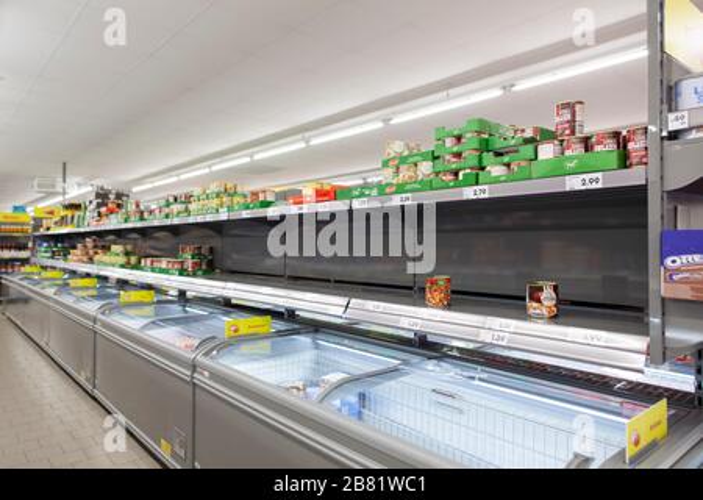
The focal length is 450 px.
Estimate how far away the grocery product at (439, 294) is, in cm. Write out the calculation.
Opposite edges: (438, 275), (438, 308)
Actual span ≈ 13.7 cm
Span in the image = 308 - 275 = 33 px
Distance = focal length * actual span / span in the image = 450 * 13.7 / 33 = 186.8 cm
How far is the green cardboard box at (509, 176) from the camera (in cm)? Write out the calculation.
Opposite edges: (478, 179), (531, 170)
Actual span ≈ 17.4 cm
Span in the image = sqrt((531 - 478)^2 + (179 - 170)^2) = 54 px
Distance = focal length * actual span / span in the image = 450 * 17.4 / 54 = 145.0 cm
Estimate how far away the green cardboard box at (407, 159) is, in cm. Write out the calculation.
Opposite edges: (381, 163), (433, 154)
Actual span ≈ 21.5 cm
Span in the image = sqrt((433 - 381)^2 + (163 - 154)^2) = 53 px
Distance = focal length * actual span / span in the image = 450 * 21.5 / 53 = 182.5 cm
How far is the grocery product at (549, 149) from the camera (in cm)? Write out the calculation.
Opposite edges: (536, 149), (562, 149)
Actual span ≈ 7.9 cm
Span in the image = 562 - 536 = 26 px
Distance = focal length * actual span / span in the image = 450 * 7.9 / 26 = 136.7 cm
